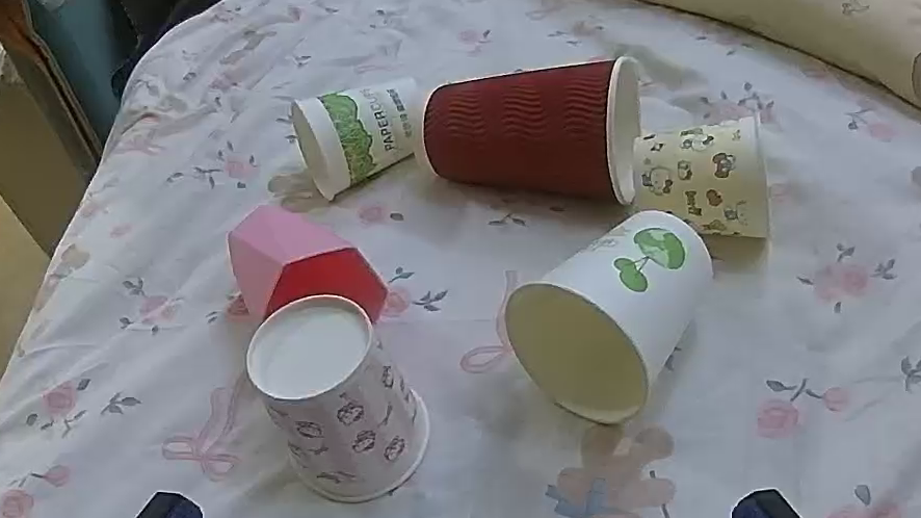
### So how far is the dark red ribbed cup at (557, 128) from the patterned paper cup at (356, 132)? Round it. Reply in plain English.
About 14cm apart.

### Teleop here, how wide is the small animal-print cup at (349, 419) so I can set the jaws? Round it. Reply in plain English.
I'd estimate 5cm.

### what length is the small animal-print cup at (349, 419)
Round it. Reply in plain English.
It's about 9cm long.

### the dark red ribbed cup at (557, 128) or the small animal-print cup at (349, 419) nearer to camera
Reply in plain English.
The small animal-print cup sits closer.

